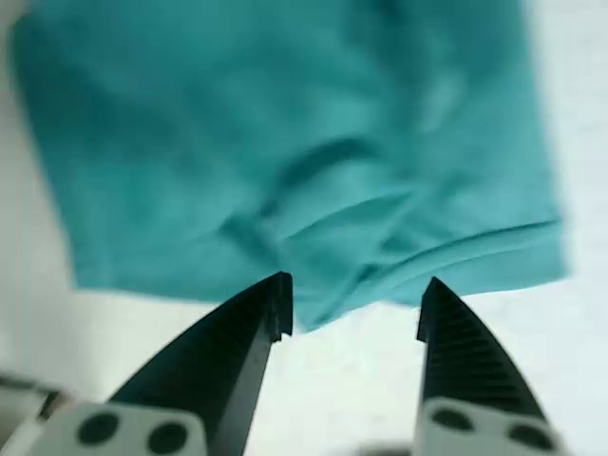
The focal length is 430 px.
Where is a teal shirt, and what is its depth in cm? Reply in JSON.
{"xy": [286, 124], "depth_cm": 15.4}
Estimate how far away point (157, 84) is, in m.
0.155
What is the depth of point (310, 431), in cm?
24.3
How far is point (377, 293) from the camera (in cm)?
18.8
